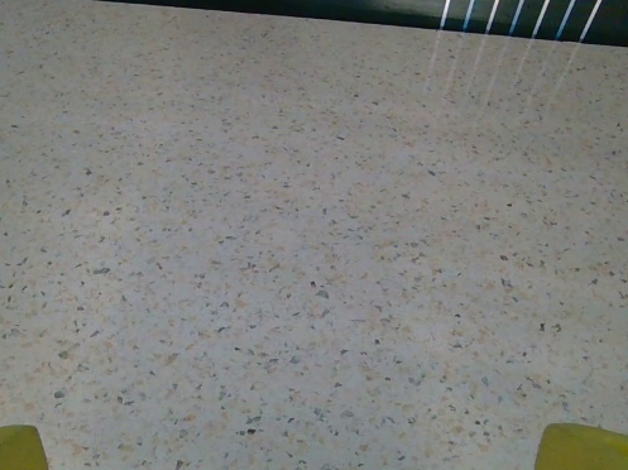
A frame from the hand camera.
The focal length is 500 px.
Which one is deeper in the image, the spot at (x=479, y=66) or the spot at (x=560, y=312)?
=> spot at (x=479, y=66)
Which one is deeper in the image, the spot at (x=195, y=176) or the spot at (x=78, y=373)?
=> spot at (x=195, y=176)
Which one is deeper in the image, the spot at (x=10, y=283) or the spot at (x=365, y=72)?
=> spot at (x=365, y=72)
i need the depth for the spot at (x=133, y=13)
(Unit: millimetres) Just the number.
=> 409
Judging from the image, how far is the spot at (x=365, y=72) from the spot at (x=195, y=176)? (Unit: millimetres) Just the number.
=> 158
